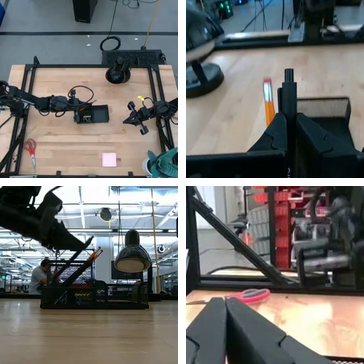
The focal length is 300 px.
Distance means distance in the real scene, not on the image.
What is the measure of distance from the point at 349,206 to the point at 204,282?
1.563ft

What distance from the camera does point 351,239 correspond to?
1.122 feet

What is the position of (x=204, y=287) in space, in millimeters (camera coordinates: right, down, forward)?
(-182, 32, 751)

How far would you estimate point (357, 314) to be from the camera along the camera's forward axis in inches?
24.29

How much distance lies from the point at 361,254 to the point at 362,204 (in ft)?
0.167

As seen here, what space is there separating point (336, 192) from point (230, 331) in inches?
13.39

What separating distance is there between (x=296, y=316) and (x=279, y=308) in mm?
50

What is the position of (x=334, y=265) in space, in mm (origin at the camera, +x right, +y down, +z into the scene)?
(61, -11, 350)

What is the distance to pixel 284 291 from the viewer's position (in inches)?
28.66

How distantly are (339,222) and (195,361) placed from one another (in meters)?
0.336

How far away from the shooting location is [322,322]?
579 millimetres

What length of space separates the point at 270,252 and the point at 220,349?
264.6cm

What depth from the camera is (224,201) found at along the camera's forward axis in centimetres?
480.9

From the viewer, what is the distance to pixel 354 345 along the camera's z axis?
1.657 ft

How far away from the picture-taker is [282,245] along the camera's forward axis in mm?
2658

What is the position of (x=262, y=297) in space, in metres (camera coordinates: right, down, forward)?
(-0.032, 0.051, 0.685)

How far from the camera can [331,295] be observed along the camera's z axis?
2.350 feet

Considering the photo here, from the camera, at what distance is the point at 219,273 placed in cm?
85.2
